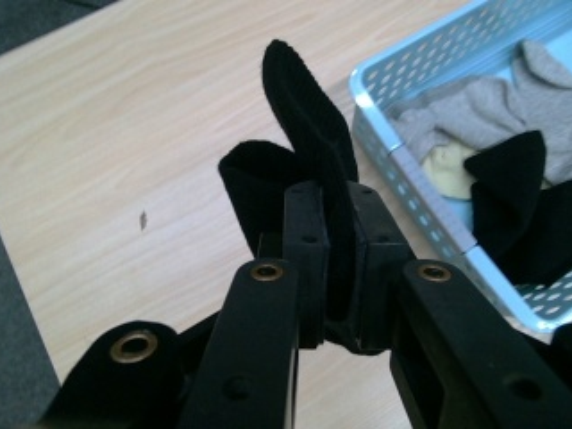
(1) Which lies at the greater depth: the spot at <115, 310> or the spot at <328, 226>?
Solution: The spot at <115, 310>.
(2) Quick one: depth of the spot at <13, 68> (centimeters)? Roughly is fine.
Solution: ~38 cm.
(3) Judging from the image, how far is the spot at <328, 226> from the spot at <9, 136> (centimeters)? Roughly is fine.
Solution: ~38 cm.
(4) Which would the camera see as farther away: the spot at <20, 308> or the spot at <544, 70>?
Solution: The spot at <20, 308>.
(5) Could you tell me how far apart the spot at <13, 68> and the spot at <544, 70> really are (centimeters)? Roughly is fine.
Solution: ~49 cm.
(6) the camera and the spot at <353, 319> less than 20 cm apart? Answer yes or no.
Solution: Yes.
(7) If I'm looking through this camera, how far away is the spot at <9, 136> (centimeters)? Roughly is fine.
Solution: ~36 cm.
